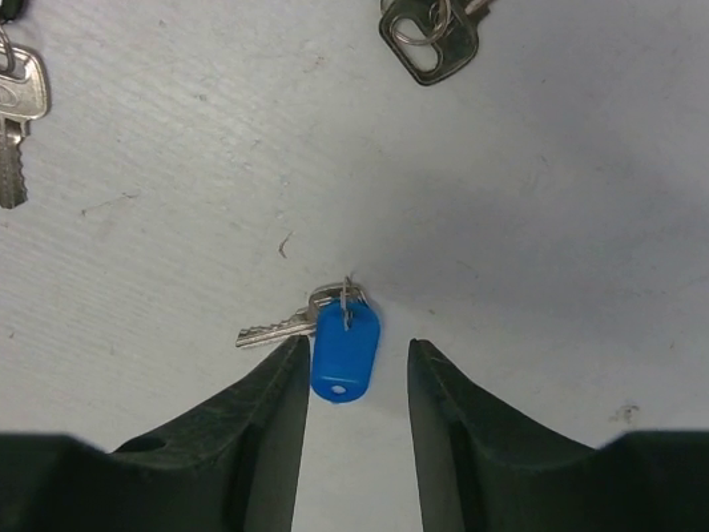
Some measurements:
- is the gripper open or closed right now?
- it's open
- Checking: how far is the blue key at (343, 349) from my camera right now? Answer in a sentence.
- From where the picture was taken, the blue key at (343, 349) is about 7 in away.
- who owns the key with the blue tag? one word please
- unknown
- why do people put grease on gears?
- grease cuts down friction and wear between the gear teeth.
- How much distance separates the camera from the loose silver key at (1, 96)? Answer in a sentence.
- The z-distance from the camera to the loose silver key at (1, 96) is 6 in.
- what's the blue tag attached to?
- the blue tag is attached to a silver key by a metal ring.
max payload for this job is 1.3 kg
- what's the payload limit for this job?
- 1.3 kg
